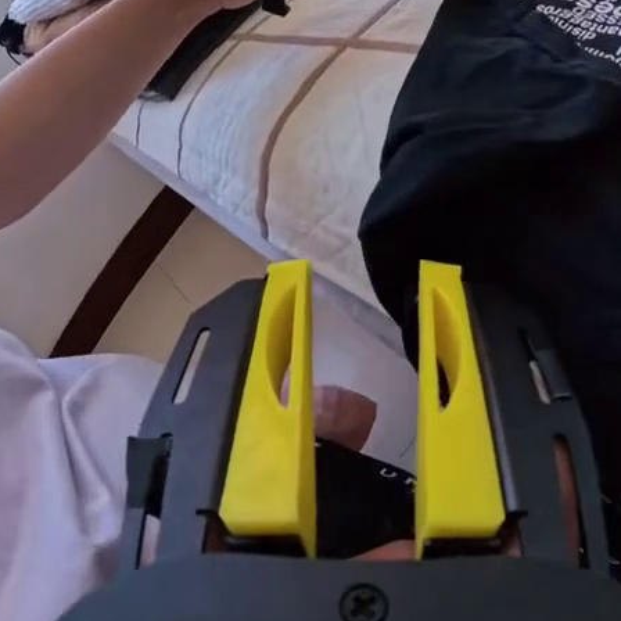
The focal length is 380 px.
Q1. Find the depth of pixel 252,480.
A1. 67 millimetres

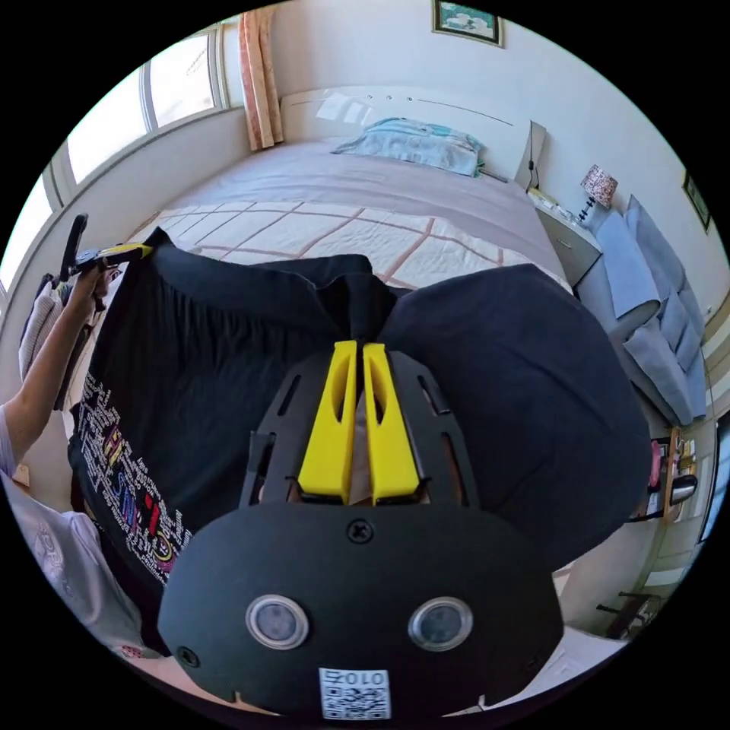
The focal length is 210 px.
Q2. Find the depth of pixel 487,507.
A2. 135 millimetres

